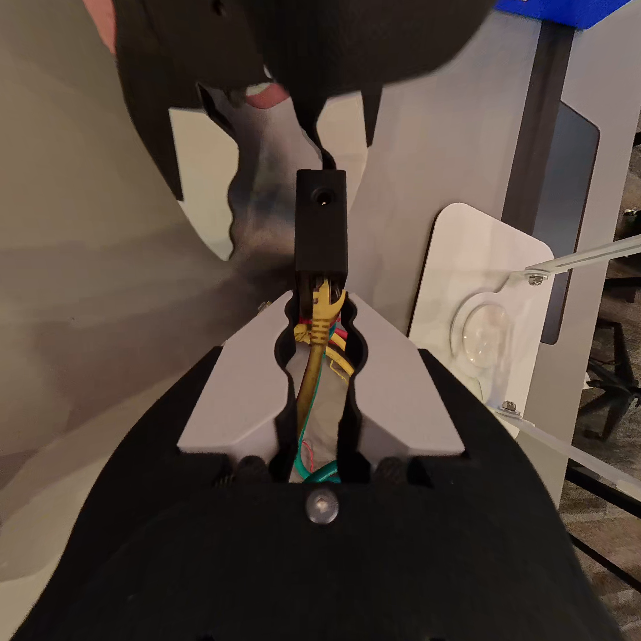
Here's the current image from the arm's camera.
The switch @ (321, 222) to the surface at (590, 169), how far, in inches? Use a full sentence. A straight line from the switch @ (321, 222) to the surface at (590, 169) would be 15.2 in long.
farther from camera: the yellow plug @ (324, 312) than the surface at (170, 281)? no
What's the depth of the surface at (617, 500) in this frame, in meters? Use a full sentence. The distance from the camera to the surface at (617, 500) is 1.243 m.
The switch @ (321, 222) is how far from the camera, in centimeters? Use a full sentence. From where the picture was taken, the switch @ (321, 222) is about 12.1 cm away.
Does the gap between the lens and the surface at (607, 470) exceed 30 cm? no
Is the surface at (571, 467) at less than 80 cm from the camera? no
